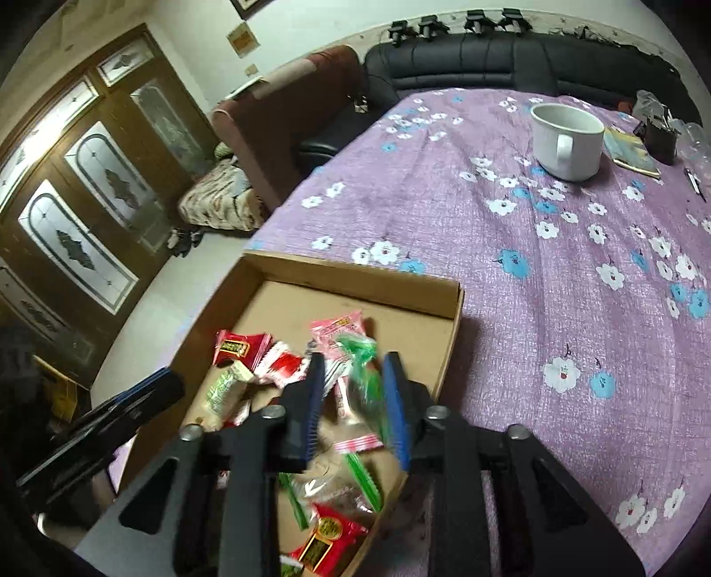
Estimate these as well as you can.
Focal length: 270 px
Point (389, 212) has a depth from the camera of 25.6 cm.
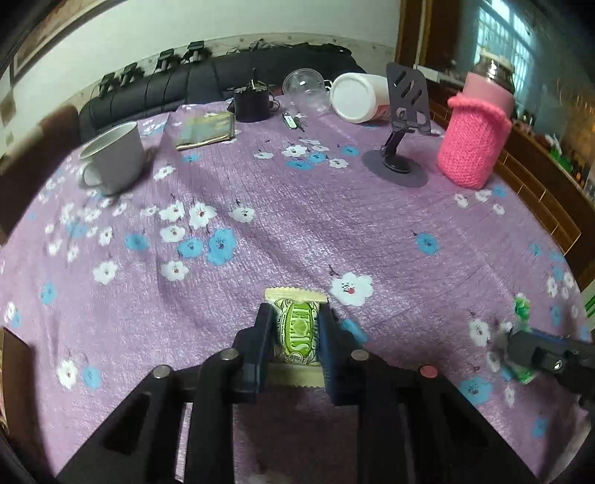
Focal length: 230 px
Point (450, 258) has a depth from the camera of 15.7 cm.
